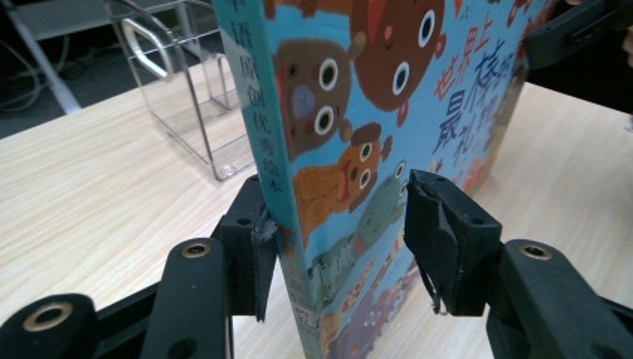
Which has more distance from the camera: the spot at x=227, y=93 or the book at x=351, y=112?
The spot at x=227, y=93
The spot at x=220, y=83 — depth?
15.9 inches
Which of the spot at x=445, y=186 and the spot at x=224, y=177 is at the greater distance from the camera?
The spot at x=224, y=177
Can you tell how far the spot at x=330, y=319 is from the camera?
4.6 inches
